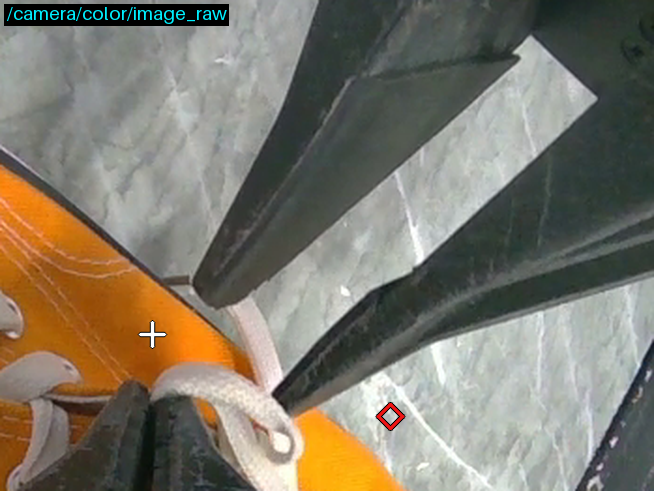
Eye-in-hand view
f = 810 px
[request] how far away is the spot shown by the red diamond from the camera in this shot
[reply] approximately 10.8 in
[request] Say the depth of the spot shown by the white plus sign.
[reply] approximately 6.6 in
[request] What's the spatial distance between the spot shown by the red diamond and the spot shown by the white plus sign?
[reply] approximately 5.0 in
